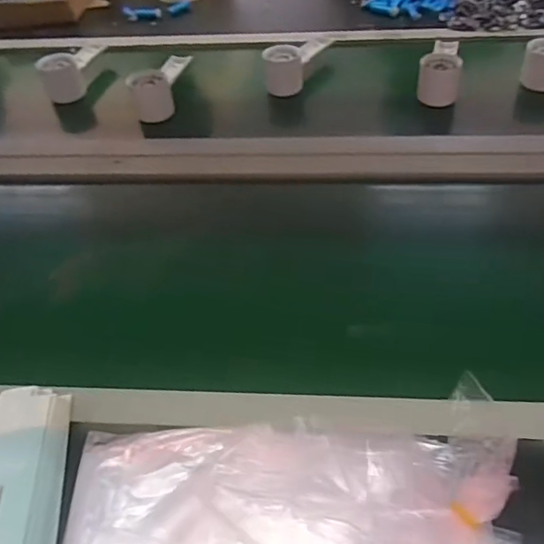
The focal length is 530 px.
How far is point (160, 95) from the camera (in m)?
0.789
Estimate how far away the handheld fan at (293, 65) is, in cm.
83.7
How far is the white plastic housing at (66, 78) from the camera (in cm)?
86.5
